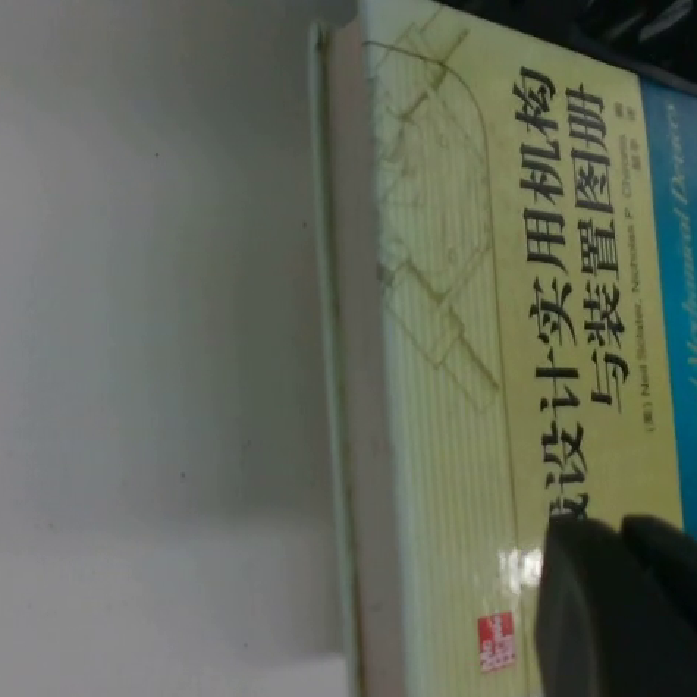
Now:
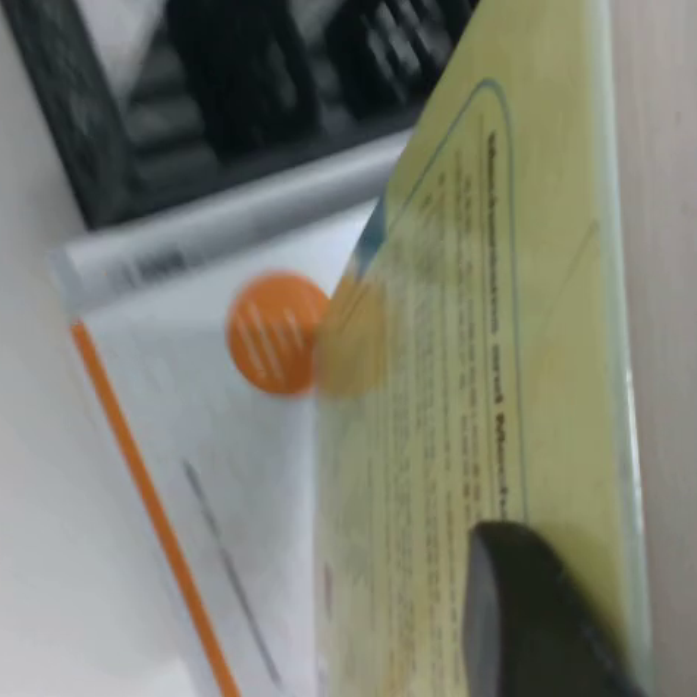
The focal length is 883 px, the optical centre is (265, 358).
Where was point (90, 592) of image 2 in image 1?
[251, 532]
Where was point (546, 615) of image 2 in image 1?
on the gripper
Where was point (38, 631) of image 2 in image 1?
[179, 561]
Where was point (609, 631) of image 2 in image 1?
on the gripper
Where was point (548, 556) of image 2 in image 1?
on the gripper
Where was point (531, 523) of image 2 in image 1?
moved
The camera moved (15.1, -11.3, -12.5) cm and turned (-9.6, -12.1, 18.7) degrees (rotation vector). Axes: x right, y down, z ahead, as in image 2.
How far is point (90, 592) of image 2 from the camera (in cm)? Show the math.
Match in image 1: (251, 532)
Lens distortion: small
Without the rotation = (251, 532) rotated by (9.6, 12.1, -18.7) degrees = (469, 351)
Parallax in x = 469 - 90 = 379 px
Pixels from centre = 469 - 265 = 204 px
Depth = (focal length * move right - pixels from centre * move ahead) / parallax = (883 * 15.1 - 204 * (-12.5)) / 379 = (13333.3 - (-2550)) / 379 = 15883.3 / 379 = 41.9 cm
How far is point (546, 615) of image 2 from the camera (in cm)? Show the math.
Match in image 1: it moves with the camera, so can't triangulate
Depth ≈ 8.6 cm
